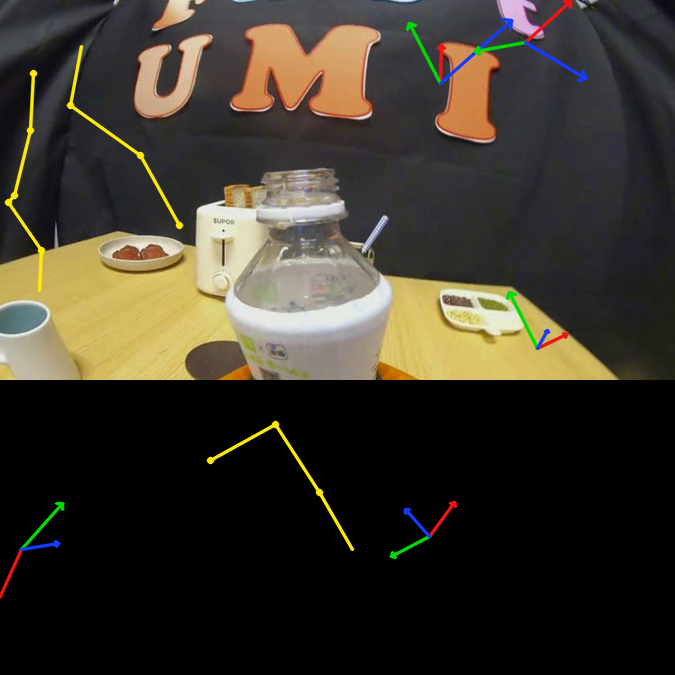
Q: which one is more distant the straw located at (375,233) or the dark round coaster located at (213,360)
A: the straw
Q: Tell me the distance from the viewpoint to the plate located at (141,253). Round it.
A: 52 cm
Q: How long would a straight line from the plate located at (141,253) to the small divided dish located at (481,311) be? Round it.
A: 66 cm
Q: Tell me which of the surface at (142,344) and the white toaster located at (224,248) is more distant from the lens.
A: the white toaster located at (224,248)
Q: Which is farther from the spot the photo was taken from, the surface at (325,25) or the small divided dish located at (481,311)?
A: the surface at (325,25)
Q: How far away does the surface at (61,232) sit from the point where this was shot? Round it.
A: 81 cm
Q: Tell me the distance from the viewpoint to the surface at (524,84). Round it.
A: 61 cm
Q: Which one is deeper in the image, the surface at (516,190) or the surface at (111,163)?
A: the surface at (111,163)
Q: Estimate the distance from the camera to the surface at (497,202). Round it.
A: 64 cm
